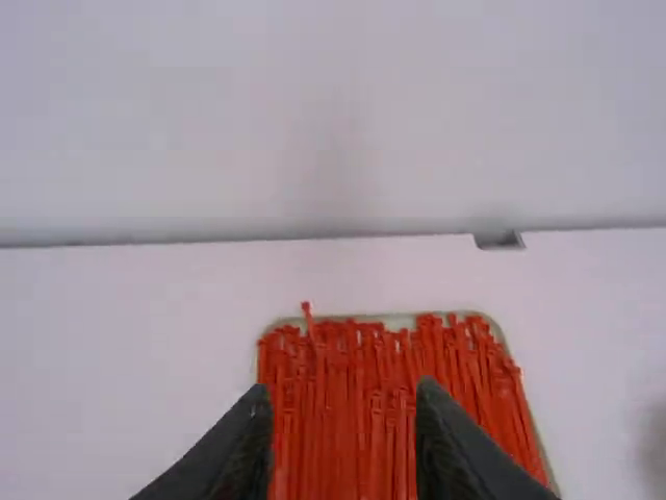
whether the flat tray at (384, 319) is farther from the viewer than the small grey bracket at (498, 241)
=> Nope
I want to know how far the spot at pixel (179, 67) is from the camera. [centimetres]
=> 40.1
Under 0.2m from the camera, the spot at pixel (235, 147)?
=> Nope
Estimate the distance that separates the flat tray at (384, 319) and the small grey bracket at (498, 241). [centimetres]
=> 22.0
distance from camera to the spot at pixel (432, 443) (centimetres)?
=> 7.8
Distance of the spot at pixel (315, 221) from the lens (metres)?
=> 0.551
